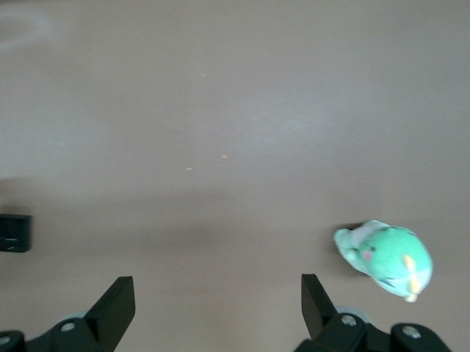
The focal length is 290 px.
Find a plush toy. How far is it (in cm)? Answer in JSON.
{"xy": [385, 261], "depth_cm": 44.7}
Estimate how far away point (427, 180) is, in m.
0.604
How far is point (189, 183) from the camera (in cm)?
62.2
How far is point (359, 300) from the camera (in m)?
0.633
